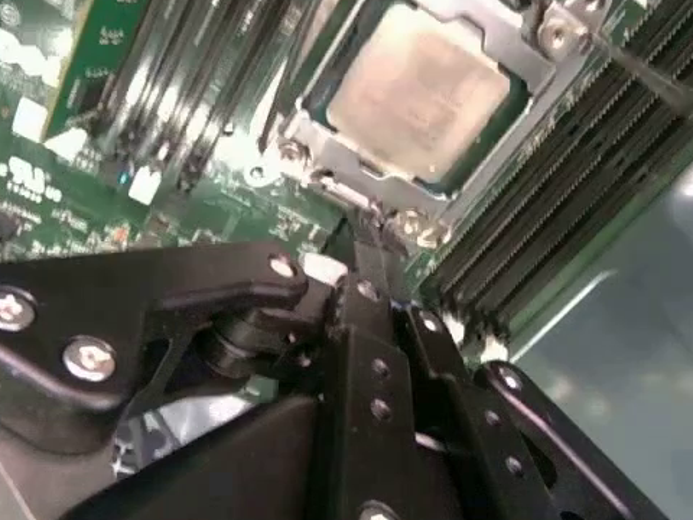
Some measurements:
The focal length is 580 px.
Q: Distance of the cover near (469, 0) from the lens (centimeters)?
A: 15.7
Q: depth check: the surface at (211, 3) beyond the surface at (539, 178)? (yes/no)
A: no
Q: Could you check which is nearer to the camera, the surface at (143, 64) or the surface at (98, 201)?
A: surface at (143, 64)
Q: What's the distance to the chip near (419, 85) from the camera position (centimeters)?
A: 16.7
